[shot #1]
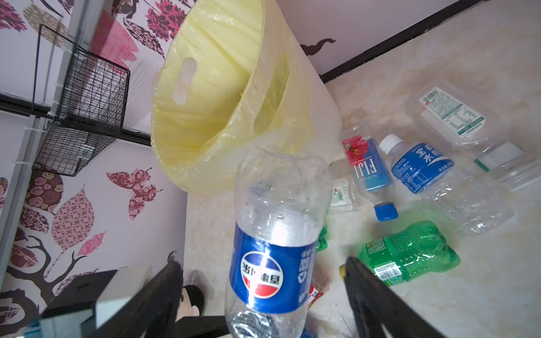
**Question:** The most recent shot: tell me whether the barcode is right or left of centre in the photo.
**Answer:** Right.

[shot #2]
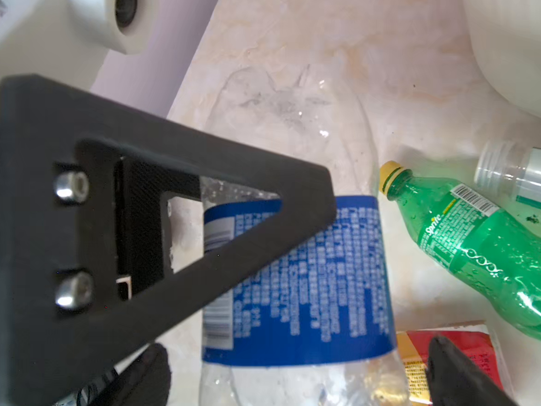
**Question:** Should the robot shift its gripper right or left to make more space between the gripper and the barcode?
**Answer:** Left.

